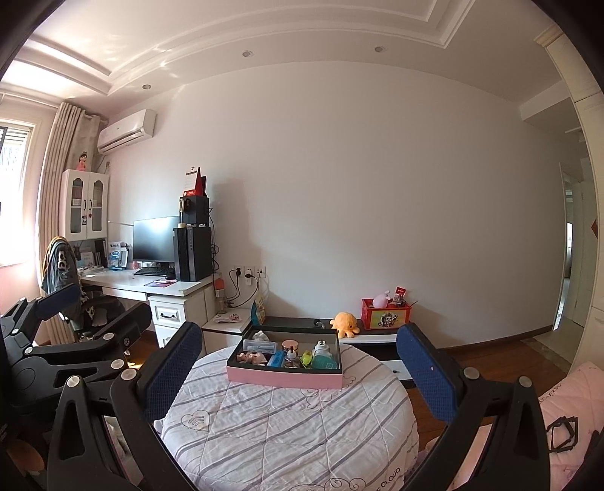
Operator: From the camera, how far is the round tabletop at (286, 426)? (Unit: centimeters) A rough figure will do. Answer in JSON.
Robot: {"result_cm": 36}
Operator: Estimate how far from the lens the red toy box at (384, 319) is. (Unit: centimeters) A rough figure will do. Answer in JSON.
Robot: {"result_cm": 144}
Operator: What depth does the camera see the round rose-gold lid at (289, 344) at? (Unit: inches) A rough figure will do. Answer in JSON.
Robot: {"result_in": 24}
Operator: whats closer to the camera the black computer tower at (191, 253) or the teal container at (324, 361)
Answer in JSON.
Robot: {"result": "teal container"}
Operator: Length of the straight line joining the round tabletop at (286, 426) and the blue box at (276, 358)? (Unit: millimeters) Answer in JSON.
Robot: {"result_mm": 206}
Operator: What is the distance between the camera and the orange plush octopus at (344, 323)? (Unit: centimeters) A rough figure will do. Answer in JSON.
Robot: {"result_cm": 139}
